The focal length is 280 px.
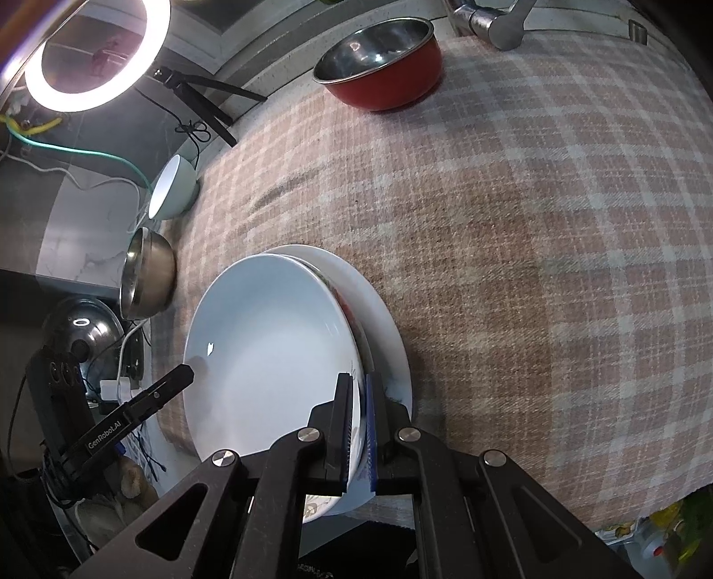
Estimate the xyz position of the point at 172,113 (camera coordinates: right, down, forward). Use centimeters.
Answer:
(-36.7, -38.6, 34.3)

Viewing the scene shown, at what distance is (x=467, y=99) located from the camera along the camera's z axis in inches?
6.14

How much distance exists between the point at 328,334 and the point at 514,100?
221 millimetres

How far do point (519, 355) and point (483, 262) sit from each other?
58 millimetres

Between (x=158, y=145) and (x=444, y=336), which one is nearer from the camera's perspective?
(x=444, y=336)

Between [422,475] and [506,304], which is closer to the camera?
[422,475]

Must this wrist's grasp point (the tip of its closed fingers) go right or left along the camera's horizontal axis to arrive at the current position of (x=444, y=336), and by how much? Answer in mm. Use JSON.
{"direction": "right", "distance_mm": 50}

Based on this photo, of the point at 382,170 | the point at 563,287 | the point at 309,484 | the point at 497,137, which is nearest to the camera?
the point at 309,484

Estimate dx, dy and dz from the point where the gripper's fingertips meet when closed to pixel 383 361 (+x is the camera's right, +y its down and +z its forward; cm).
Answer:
(1.1, -1.0, 0.6)

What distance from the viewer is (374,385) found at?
0.11 metres

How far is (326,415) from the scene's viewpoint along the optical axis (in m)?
0.09

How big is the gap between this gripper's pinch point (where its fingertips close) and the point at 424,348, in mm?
53

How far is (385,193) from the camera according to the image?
0.18 m

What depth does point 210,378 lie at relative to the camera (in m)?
0.20

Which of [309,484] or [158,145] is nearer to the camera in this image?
[309,484]

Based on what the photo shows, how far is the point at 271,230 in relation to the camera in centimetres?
23.9

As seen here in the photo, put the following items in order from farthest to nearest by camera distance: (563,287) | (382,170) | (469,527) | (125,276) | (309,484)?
1. (125,276)
2. (382,170)
3. (563,287)
4. (309,484)
5. (469,527)

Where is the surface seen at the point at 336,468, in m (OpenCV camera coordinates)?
(-0.006, 0.044, 0.067)

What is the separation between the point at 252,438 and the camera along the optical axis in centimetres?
18.9

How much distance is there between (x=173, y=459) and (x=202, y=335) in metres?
0.41

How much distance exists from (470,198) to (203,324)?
0.22m

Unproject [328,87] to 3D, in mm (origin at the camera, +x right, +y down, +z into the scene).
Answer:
(-23, -173, 163)

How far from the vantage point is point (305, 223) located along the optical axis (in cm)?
21.8

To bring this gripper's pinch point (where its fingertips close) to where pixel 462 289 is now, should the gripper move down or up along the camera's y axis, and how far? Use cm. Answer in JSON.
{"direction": "up", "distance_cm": 4.8}

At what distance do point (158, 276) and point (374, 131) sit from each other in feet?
1.05

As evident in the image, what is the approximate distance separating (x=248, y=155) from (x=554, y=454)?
1.371ft

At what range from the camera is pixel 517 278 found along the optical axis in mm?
138
